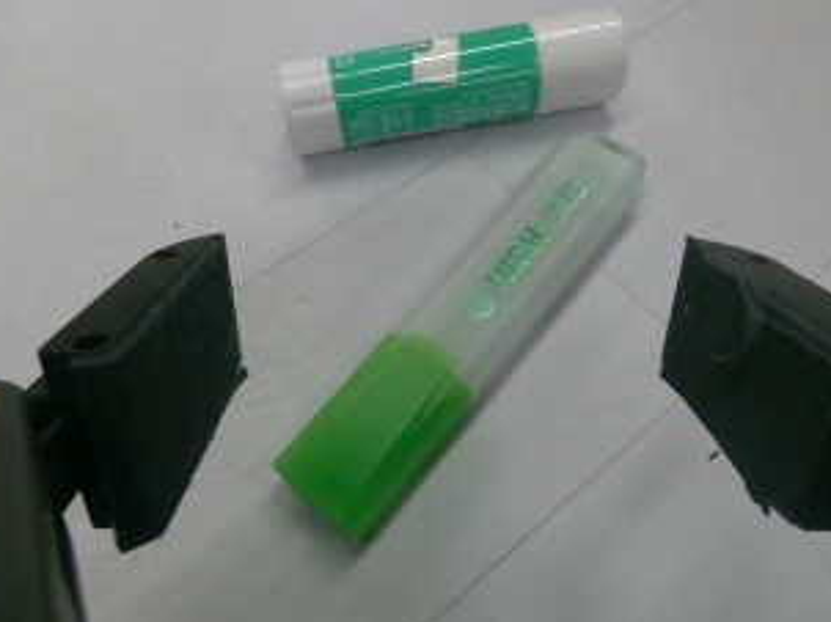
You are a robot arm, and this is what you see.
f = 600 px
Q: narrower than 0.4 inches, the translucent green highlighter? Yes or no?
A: No
